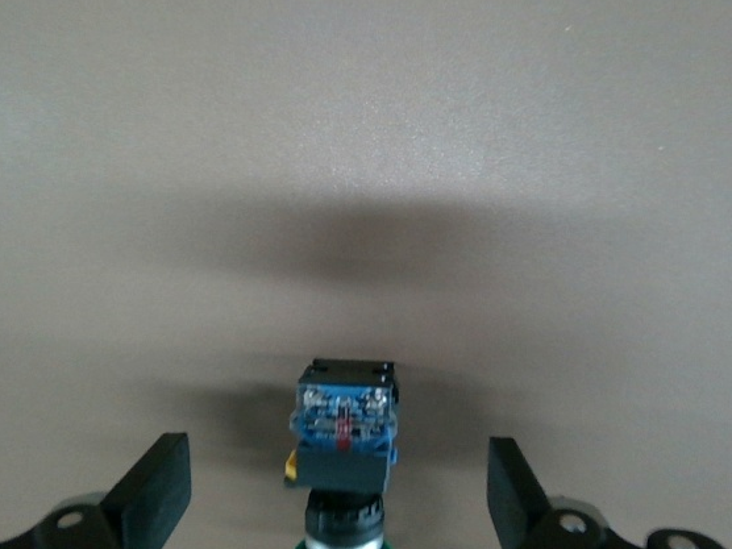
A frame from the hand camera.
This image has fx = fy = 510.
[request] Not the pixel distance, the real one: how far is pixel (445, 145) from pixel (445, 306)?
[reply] 2.3 inches
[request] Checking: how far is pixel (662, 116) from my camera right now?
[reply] 7.0 inches
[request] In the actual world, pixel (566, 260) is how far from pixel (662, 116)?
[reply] 2.4 inches
